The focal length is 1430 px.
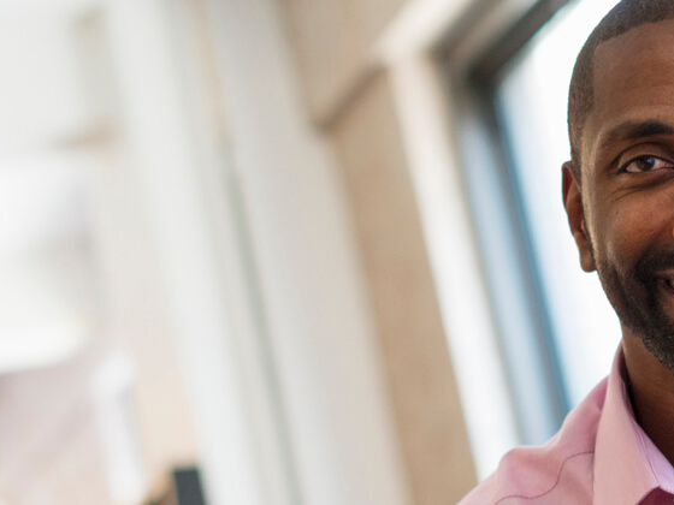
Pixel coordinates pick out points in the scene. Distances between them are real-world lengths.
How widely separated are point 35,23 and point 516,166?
2371 millimetres

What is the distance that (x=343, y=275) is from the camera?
11.0ft

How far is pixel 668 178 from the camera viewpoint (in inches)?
39.8

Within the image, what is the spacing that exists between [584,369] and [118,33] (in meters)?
2.17

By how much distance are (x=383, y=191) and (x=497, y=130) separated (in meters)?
0.44

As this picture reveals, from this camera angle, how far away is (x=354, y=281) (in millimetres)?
3325

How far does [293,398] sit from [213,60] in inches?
33.6

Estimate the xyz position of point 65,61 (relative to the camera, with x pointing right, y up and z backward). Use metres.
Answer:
(-0.84, 0.61, -4.82)

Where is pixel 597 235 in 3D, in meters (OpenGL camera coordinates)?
(0.20, 0.01, -1.11)

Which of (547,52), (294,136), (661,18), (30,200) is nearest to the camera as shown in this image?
(661,18)

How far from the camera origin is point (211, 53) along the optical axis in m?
3.64

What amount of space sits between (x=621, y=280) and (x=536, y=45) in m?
1.36

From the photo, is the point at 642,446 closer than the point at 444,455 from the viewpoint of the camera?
Yes

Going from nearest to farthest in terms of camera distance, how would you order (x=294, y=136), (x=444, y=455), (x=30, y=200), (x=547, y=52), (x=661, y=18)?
1. (x=661, y=18)
2. (x=547, y=52)
3. (x=444, y=455)
4. (x=294, y=136)
5. (x=30, y=200)

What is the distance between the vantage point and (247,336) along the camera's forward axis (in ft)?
12.3

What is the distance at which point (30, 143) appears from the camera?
18.7 ft

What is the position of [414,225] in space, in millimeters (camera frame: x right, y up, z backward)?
(153, 53, -2827)

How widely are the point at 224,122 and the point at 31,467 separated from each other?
21.8 feet

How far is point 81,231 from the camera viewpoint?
7.15 metres

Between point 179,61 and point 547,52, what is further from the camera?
point 179,61

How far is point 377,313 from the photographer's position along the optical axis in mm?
3257

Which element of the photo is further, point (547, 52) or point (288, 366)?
point (288, 366)

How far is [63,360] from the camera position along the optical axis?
8647 millimetres
